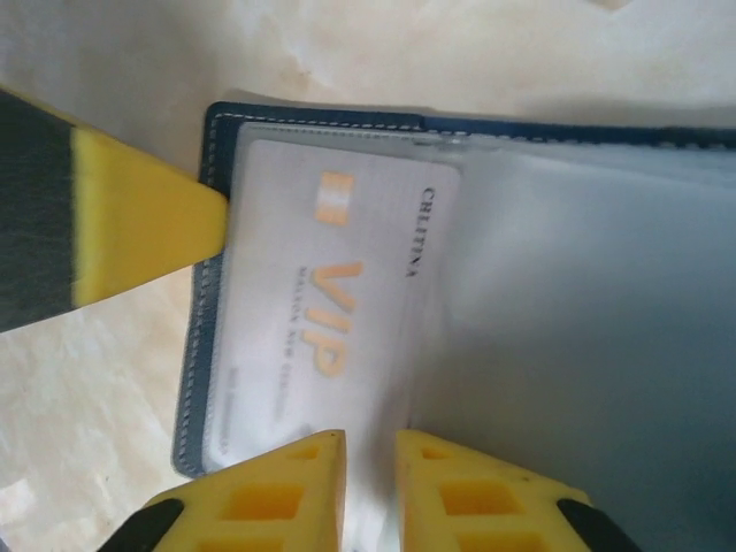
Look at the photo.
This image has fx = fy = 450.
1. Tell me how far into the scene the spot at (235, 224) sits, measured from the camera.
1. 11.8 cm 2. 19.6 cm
1
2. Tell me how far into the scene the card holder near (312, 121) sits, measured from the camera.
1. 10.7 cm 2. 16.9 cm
1
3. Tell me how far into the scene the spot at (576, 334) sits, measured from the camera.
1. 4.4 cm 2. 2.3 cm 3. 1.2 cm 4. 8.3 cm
4
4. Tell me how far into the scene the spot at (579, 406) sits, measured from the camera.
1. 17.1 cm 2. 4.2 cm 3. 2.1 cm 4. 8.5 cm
4
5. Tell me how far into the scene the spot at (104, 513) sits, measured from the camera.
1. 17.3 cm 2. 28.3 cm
1
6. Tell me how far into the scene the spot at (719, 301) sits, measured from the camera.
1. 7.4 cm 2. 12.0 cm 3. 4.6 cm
1
